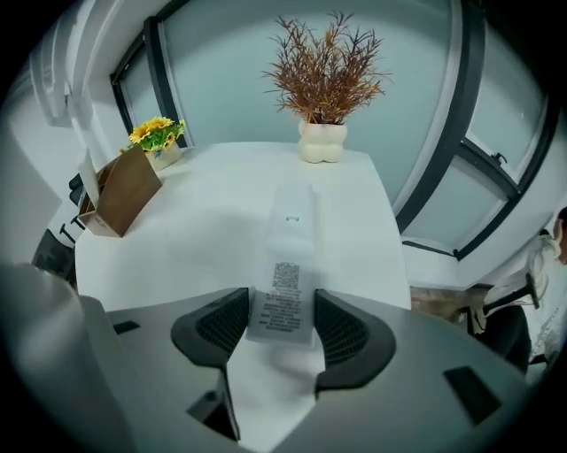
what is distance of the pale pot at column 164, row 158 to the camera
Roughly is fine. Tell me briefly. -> It's roughly 31 centimetres from the lens.
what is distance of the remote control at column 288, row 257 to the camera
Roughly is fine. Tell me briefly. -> It's roughly 10 centimetres from the lens.
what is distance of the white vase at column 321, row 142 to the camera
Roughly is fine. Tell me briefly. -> It's roughly 23 centimetres from the lens.
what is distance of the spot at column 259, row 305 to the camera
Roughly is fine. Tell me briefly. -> It's roughly 9 centimetres from the lens.
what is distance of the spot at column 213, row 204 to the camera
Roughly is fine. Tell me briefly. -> It's roughly 18 centimetres from the lens.
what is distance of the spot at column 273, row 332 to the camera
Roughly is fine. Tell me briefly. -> It's roughly 8 centimetres from the lens.
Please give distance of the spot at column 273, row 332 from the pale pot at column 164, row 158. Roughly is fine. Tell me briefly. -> Approximately 52 centimetres.
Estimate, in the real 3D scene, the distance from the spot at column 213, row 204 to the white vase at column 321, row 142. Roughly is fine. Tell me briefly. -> 22 centimetres or so.
